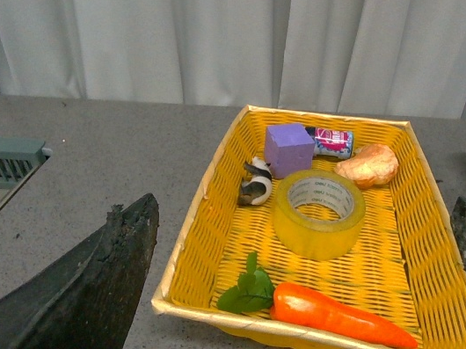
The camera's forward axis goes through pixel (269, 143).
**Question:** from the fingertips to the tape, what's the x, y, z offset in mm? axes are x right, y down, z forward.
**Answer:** (42, 91, 295)

